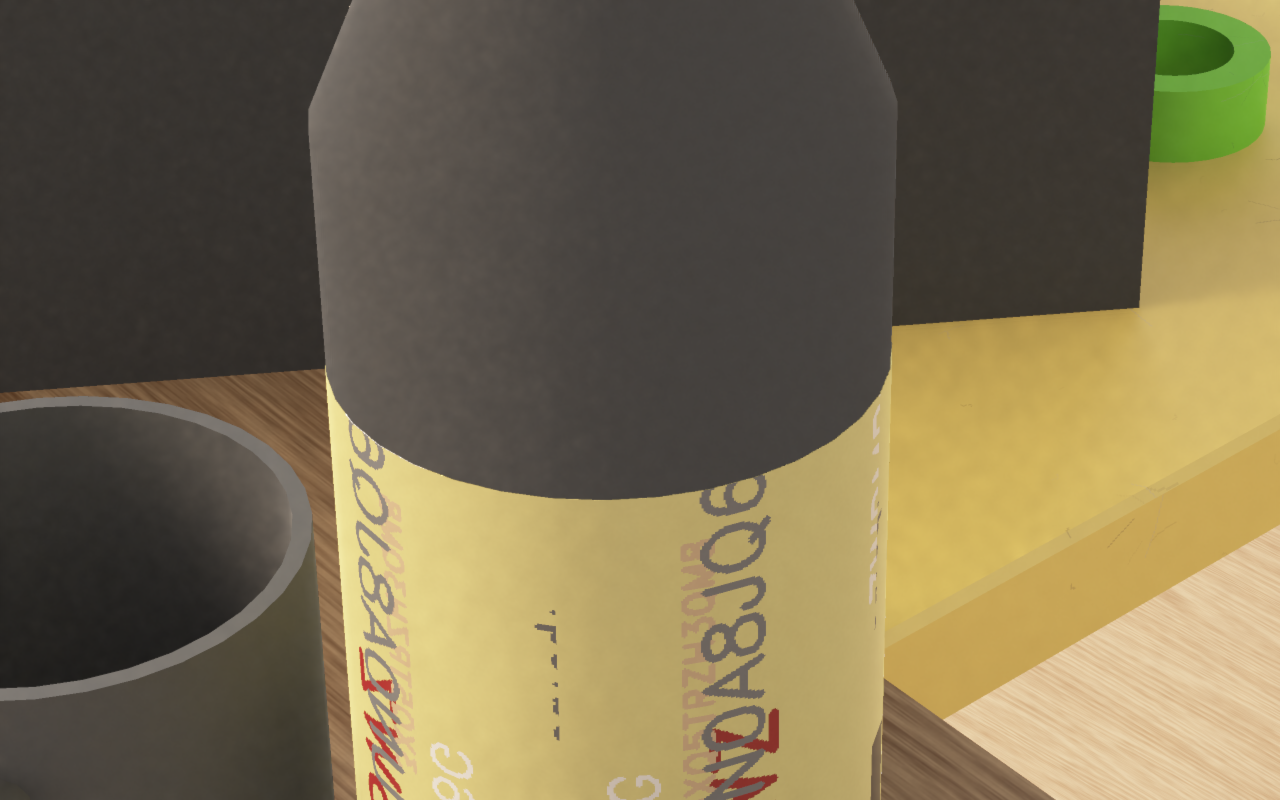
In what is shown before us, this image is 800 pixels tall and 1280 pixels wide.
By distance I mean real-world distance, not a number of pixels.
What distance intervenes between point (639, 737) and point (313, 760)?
0.095m

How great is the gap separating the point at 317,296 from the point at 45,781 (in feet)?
0.867

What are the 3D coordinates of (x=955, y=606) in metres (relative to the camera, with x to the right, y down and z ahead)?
(0.062, 0.041, 0.673)

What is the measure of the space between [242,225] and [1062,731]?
1.050 metres

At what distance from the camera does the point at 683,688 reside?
44.4 cm

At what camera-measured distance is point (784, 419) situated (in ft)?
1.412

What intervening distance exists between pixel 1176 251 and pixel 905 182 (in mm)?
82

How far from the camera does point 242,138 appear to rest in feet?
2.363

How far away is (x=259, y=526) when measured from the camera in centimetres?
54.4

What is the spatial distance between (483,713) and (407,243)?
0.068 metres

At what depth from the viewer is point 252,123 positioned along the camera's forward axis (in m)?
0.719

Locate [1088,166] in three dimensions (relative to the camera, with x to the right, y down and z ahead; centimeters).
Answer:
(9.8, -5.1, 74.8)

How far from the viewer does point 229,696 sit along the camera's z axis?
19.63 inches

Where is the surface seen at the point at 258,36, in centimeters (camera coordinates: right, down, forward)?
(-7.9, -7.5, 70.9)

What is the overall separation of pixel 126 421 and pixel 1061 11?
10.31 inches

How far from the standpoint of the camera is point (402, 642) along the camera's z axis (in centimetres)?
45.4

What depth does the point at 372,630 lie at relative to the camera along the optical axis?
46.0cm

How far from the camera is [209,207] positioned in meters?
0.728

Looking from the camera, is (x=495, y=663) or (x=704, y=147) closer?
(x=704, y=147)

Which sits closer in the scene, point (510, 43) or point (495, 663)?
point (510, 43)
